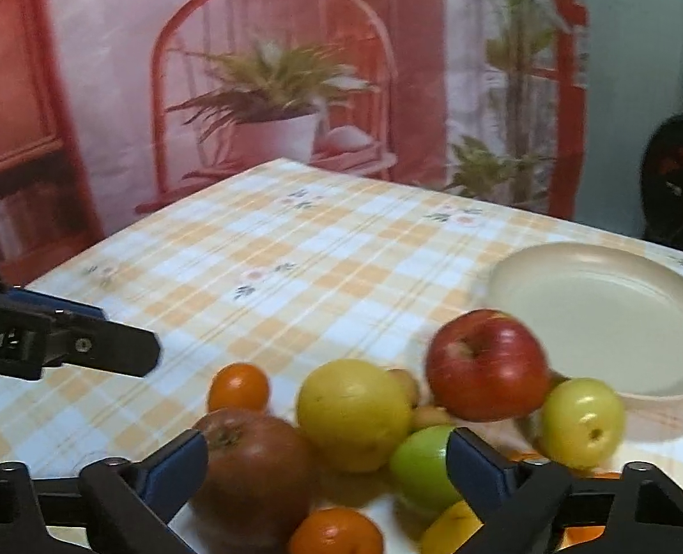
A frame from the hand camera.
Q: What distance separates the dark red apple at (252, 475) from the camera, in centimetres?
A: Roughly 17.6 centimetres from the viewpoint.
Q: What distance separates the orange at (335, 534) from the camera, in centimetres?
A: Roughly 16.6 centimetres from the viewpoint.
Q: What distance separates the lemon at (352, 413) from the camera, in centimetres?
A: Roughly 20.4 centimetres from the viewpoint.
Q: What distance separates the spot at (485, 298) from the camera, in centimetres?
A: Roughly 32.9 centimetres from the viewpoint.
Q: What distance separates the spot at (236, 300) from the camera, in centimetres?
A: Roughly 38.5 centimetres from the viewpoint.
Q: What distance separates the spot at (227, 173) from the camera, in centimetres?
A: Roughly 77.0 centimetres from the viewpoint.
